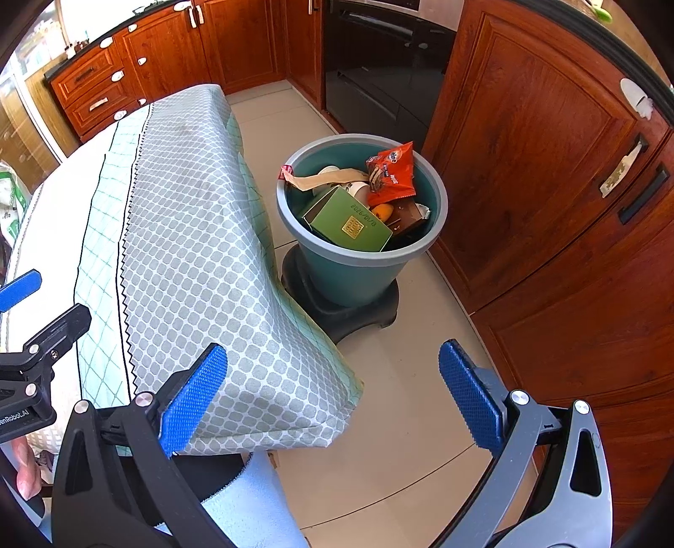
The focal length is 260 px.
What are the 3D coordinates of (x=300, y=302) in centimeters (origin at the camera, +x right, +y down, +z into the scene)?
(-6.9, 6.3, 53.2)

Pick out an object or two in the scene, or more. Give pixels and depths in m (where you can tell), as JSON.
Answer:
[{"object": "green box", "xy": [345, 223], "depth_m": 0.310}, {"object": "orange snack bag", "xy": [391, 177], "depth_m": 0.356}, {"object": "teal bin", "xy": [358, 269]}]

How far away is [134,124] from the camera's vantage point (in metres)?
0.341

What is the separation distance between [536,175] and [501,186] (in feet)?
0.275

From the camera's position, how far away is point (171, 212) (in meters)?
0.240

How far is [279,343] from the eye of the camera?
199mm

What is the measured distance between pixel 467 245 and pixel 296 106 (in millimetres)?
1107

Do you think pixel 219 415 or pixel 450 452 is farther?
pixel 450 452

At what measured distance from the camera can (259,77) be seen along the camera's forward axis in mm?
1095

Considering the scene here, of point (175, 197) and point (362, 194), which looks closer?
point (175, 197)

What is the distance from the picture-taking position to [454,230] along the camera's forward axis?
22.33 inches

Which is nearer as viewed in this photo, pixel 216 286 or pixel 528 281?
pixel 216 286

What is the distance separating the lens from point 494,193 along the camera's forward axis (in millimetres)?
402

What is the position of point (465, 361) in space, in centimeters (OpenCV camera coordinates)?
(5.1, 3.4, 8.6)

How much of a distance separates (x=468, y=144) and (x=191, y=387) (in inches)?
21.12

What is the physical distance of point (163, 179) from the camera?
26.2 centimetres

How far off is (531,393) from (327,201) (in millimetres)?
635

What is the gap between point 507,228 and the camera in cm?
40.5
